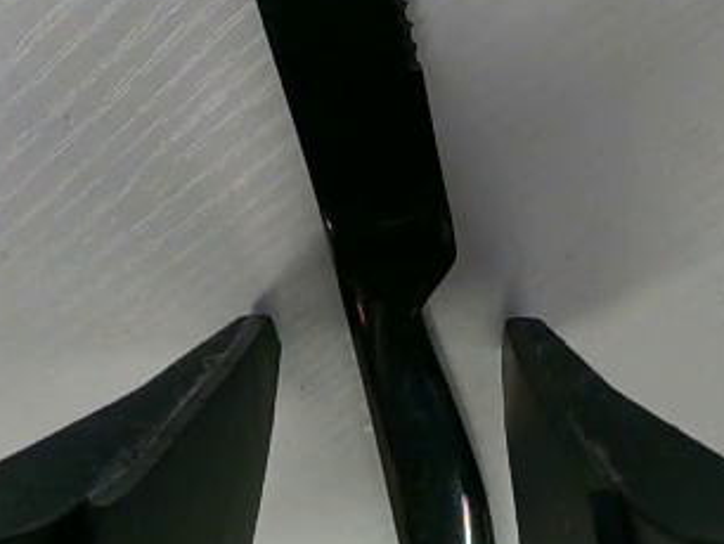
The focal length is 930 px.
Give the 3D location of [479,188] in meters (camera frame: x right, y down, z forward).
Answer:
(0.018, -0.013, 0.137)

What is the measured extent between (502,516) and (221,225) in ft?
0.252

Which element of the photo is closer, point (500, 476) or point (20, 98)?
point (20, 98)

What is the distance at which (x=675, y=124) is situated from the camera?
0.433 feet

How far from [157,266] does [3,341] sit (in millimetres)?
29

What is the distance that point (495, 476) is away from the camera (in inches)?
6.56

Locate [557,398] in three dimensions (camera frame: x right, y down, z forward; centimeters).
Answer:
(2.2, 1.4, 10.4)

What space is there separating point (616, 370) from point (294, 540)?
2.61 inches

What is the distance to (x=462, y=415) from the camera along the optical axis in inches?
6.25

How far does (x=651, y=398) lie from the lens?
6.20 inches

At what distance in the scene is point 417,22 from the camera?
0.407ft

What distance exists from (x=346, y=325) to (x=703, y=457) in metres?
0.072

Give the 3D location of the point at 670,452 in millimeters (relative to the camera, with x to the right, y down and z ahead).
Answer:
(30, 17, 87)

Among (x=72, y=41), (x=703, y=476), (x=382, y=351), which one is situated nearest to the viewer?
(x=703, y=476)

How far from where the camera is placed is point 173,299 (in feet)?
0.478

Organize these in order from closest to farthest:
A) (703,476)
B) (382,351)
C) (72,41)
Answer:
1. (703,476)
2. (72,41)
3. (382,351)

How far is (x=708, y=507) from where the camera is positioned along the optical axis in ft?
0.235

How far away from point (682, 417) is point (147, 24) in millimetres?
109

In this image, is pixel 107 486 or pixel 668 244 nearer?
pixel 107 486

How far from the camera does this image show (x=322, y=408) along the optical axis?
15.7 cm

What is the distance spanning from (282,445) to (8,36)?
0.258 feet

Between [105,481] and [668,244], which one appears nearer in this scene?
[105,481]

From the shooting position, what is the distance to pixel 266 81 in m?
0.128
